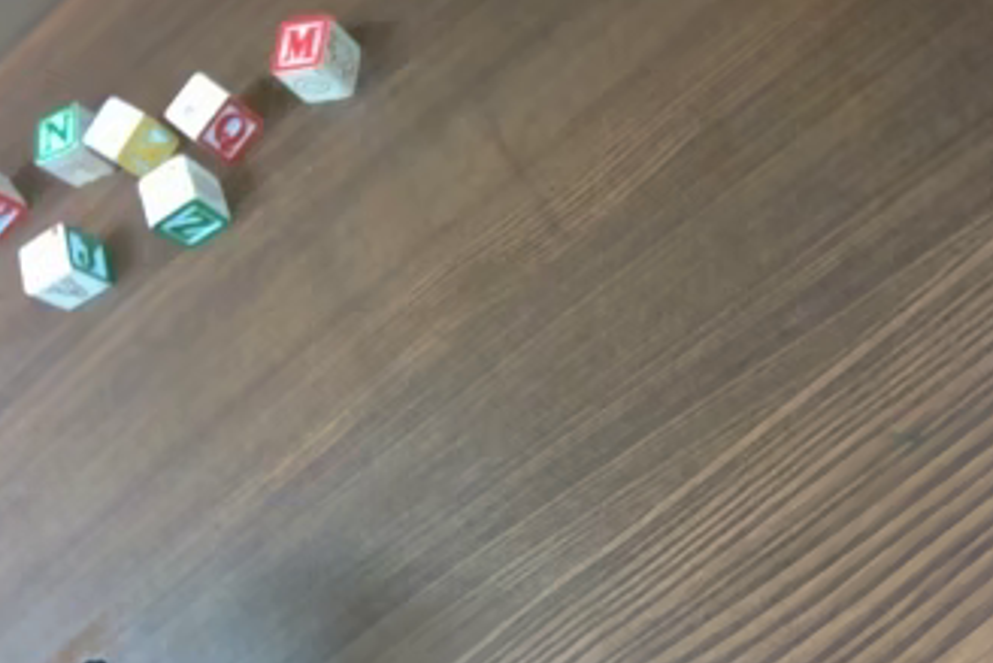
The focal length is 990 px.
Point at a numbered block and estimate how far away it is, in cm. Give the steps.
Pixel: (316, 52)
Edges: (273, 59), (358, 59)
Apparent size = 358 - 273 = 85 px
True size ≈ 4.1 cm
Distance = focal length · true size / apparent size = 990 · 4.1 / 85 = 47.8 cm
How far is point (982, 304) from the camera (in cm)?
37.4
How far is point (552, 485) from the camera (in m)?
0.410
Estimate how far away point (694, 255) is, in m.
0.418
